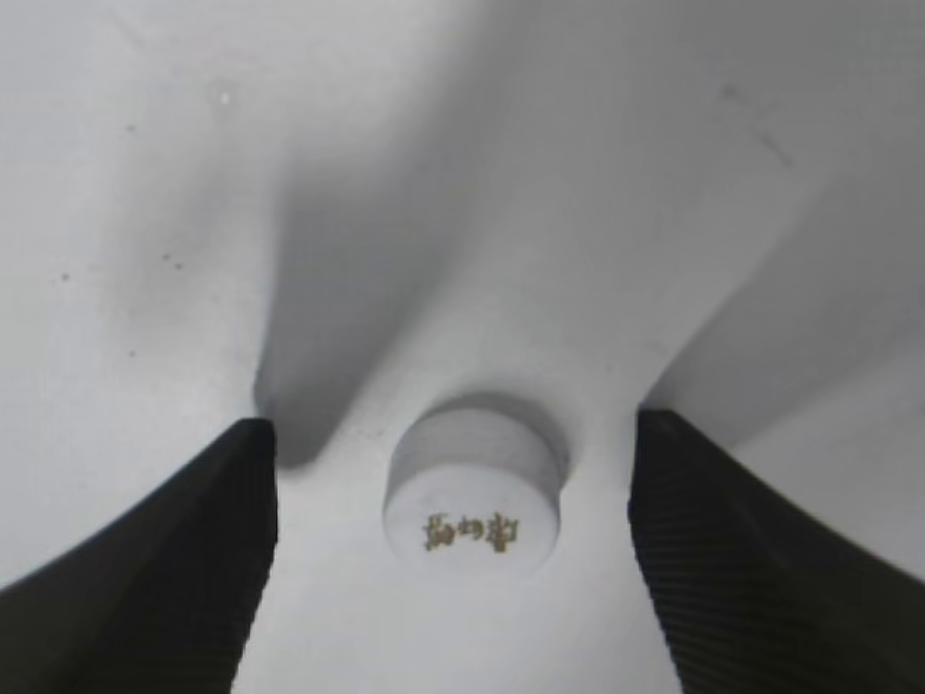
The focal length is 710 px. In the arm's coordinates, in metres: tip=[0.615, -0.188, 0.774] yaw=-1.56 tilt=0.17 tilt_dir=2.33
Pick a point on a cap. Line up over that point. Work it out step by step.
Cap: pixel (474, 492)
Where the gripper would land: (459, 469)
Error right in the image ≈ 0.004 m
Error up in the image ≈ 0.005 m (as if seen from straight overhead; perspective puts the point's pixel below the landing spot)
Image right, in the arm's axes = (cos(yaw), sin(yaw)) = (cos(-1.56), sin(-1.56)) = (0.011, -1.000)
Image up, in the arm's axes = (-sin(yaw), cos(yaw)) = (1.000, 0.011)
Move = error right * image right + error up * image up = 0.004 * (0.011, -1.000) + 0.005 * (1.000, 0.011) = (0.005, -0.004) m
Goal = tip + move = (0.615, -0.188) + (0.005, -0.004) = (0.620, -0.192) m
Distance to move = sqrt(0.005^2 + (-0.004)^2) = 0.006 m
Lined up before the move (within 0.02 m)? 0.006 < 0.02, so yes
